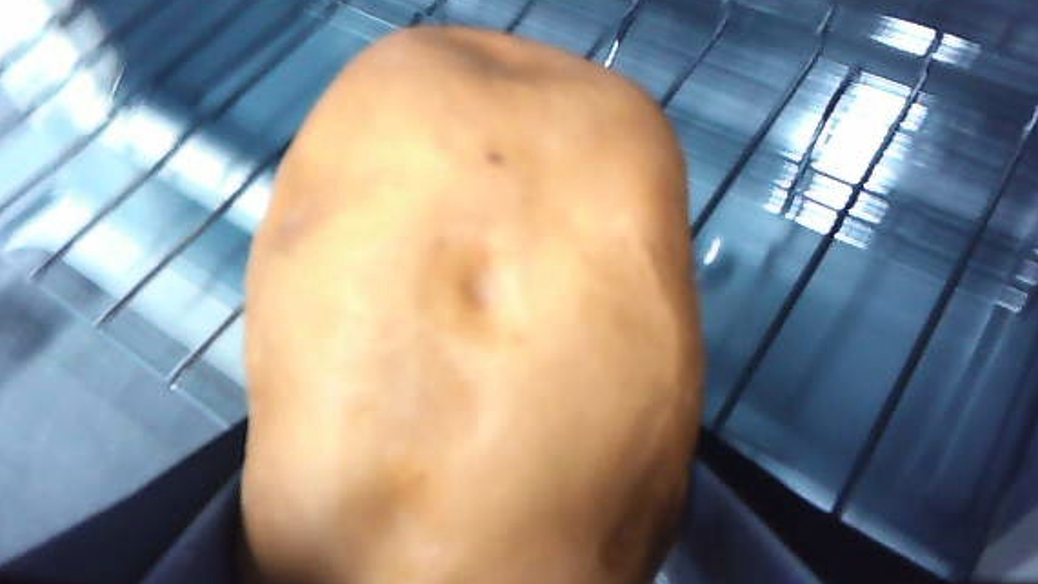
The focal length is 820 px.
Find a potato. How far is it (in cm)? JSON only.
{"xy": [473, 342], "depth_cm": 8.9}
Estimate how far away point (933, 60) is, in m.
0.260
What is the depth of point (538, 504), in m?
0.089
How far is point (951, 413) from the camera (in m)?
0.218
